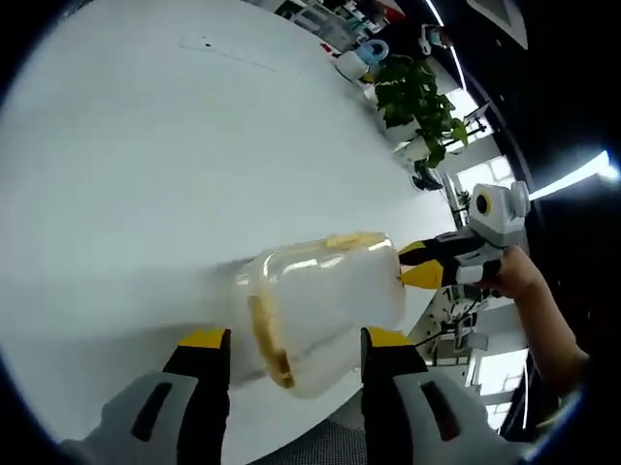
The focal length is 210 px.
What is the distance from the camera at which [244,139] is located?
0.21 metres

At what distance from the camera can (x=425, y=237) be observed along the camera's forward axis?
55.8cm

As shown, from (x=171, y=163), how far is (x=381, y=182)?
407 millimetres

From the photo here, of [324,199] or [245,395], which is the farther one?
[324,199]

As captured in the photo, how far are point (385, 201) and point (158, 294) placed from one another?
42.4cm

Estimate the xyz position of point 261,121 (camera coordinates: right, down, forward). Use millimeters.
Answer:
(-58, -150, 239)

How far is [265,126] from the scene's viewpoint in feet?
0.79

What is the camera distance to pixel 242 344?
0.16 m

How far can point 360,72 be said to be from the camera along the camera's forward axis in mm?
545

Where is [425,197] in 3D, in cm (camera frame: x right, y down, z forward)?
(47.5, -14.7, 70.2)

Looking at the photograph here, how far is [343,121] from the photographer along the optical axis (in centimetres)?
40.0

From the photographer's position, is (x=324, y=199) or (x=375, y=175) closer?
(x=324, y=199)

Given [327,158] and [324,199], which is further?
[327,158]

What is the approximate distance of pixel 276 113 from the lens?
0.26 metres

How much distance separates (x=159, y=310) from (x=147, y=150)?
14.1cm

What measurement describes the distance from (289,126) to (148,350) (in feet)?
1.03

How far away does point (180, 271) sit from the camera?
14.1 centimetres

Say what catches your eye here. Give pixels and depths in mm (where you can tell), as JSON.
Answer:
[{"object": "yellow latch", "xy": [268, 340], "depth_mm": 106}, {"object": "clear plastic container", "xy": [330, 291]}, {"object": "white table", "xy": [147, 145], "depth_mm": 137}]
